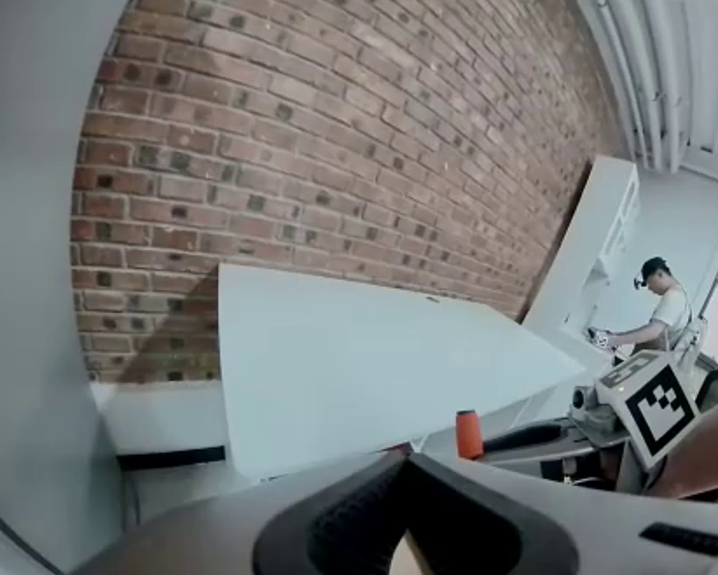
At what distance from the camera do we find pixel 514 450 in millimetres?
167

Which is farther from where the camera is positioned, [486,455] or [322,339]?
[322,339]

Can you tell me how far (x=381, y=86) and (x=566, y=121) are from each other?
120.1cm

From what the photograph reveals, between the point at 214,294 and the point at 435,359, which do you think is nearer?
the point at 435,359

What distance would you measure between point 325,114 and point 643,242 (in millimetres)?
3055

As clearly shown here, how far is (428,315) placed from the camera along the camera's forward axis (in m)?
0.830

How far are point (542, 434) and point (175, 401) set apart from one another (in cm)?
94.5

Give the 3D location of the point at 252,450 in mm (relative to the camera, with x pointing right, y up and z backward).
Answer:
(-112, -157, -230)

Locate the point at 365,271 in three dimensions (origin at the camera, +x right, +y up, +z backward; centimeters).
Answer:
(2.3, 5.5, -92.8)

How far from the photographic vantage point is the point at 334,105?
66.7 cm

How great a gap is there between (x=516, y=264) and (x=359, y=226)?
104.9 cm

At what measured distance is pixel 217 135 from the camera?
0.578 meters

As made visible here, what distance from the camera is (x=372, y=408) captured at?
343 mm

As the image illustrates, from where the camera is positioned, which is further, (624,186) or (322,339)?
(624,186)

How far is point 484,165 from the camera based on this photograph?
3.202 feet

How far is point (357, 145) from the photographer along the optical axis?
0.741 m

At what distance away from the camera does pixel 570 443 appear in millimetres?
144

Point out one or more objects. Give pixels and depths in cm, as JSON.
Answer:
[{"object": "screwdriver handle", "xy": [467, 434], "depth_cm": 19.4}]
